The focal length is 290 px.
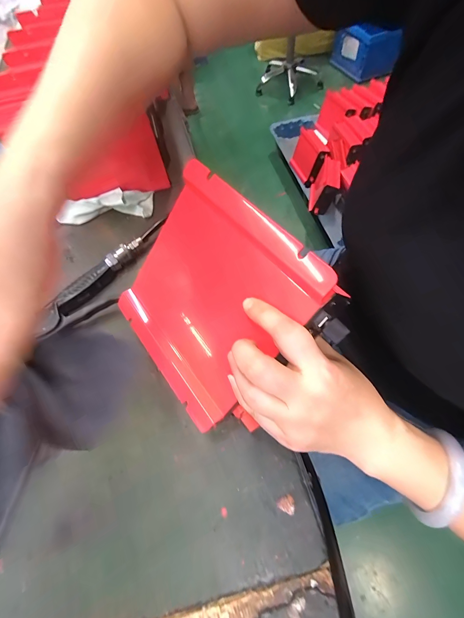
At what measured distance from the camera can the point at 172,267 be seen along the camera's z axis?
0.933 feet

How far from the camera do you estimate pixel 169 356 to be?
27.8 cm

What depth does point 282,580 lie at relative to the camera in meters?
0.223

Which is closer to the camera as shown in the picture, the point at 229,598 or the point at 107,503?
the point at 229,598

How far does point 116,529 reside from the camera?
24.4 cm

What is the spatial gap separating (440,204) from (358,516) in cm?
41.5

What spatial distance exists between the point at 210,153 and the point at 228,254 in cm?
183.0

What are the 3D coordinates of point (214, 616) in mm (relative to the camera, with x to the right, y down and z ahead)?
(-13, 232, 216)

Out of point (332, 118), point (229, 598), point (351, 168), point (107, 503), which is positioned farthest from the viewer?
point (332, 118)

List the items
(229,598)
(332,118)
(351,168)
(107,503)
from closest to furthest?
(229,598) → (107,503) → (351,168) → (332,118)

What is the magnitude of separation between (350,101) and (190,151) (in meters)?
1.177

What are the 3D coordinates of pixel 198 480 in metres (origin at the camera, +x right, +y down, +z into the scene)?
(-0.030, 0.155, 0.259)

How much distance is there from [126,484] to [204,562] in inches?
3.60

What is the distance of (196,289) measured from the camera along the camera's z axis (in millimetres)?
271

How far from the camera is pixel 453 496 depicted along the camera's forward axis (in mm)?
208

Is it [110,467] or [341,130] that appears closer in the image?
[110,467]

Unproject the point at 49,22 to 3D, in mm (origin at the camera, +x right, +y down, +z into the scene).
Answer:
(-263, -415, 413)

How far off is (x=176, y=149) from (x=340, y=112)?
1.193 meters

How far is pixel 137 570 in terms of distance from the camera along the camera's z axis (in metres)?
0.229

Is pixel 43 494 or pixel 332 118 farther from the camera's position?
pixel 332 118

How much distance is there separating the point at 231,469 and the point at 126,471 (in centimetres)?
9.7

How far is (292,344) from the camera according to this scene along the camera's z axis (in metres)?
0.189

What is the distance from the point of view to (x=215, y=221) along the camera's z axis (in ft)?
0.816
